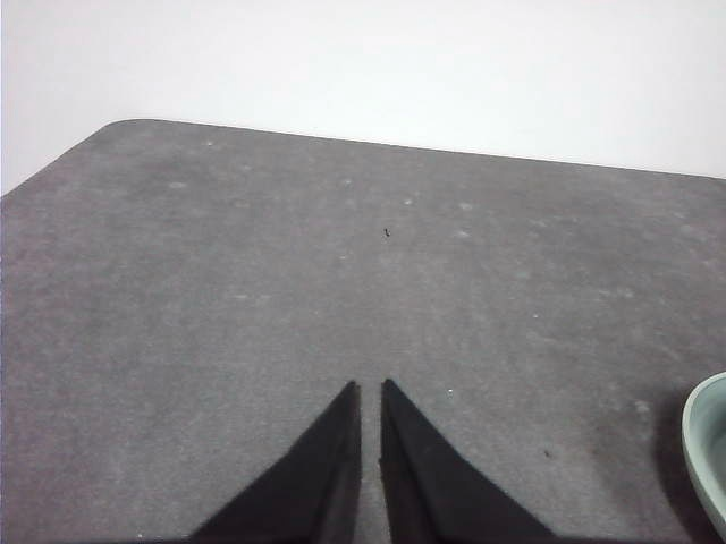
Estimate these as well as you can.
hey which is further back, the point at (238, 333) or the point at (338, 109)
point at (338, 109)

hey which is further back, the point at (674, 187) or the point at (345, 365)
point at (674, 187)

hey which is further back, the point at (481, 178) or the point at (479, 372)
point at (481, 178)

